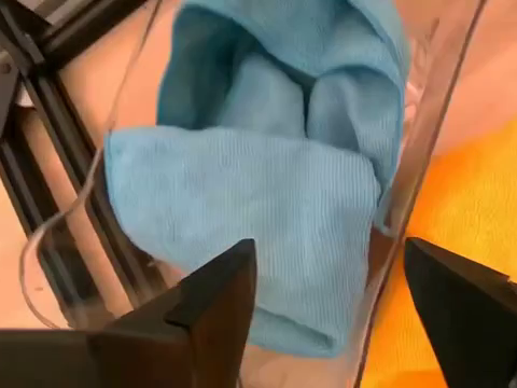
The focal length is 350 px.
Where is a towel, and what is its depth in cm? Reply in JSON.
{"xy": [261, 165], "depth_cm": 19.0}
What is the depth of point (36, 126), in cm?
31.3
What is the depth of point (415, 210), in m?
0.204
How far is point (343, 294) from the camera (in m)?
0.183
